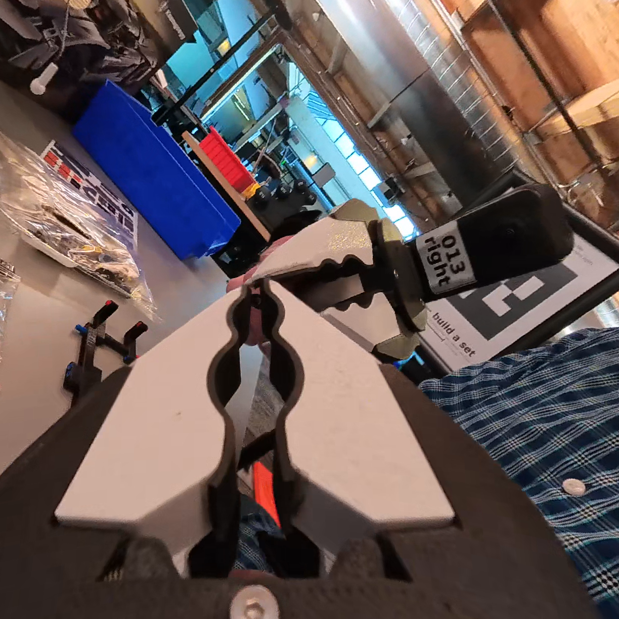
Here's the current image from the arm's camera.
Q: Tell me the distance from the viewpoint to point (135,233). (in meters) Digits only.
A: 0.565
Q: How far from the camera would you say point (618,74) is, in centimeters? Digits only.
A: 352.3
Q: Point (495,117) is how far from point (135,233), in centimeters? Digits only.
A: 393.1
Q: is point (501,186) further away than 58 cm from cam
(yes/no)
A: Yes
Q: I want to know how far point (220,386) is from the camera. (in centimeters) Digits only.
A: 9.5
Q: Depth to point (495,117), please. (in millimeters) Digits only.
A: 3755
